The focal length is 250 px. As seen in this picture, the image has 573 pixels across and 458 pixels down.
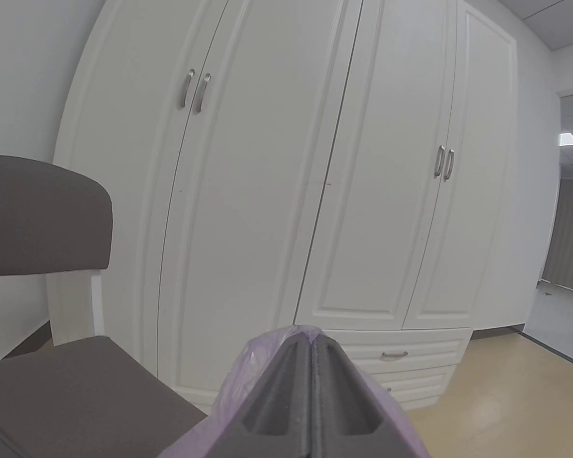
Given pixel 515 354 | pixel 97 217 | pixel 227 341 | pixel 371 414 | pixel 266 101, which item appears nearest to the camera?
pixel 371 414

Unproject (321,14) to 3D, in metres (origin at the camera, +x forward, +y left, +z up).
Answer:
(0.589, -0.092, 0.640)

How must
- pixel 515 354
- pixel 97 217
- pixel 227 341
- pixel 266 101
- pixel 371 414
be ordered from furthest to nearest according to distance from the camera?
pixel 515 354, pixel 227 341, pixel 266 101, pixel 97 217, pixel 371 414

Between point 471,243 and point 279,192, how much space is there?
744 millimetres

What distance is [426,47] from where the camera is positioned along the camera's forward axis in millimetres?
644

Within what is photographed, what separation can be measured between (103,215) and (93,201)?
4.0 cm

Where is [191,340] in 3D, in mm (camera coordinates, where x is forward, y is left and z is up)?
(710, 291, -340)

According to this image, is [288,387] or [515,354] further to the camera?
[515,354]

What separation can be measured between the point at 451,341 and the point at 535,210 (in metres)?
1.781

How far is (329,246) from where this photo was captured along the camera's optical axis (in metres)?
0.716

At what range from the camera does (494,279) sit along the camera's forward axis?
1.568 meters

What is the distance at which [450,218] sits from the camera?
0.764 metres

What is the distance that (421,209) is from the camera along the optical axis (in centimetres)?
74.0

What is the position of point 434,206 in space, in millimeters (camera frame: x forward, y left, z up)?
(746, -489, 71)

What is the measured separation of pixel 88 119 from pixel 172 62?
28.5 cm

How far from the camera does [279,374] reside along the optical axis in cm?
7.1

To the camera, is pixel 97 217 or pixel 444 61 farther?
pixel 444 61

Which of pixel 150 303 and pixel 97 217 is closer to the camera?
pixel 97 217

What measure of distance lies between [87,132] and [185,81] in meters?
0.313

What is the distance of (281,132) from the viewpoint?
0.641m

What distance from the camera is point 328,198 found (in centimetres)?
69.0

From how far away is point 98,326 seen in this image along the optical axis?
49.8 cm

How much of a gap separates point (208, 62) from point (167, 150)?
26.4 centimetres
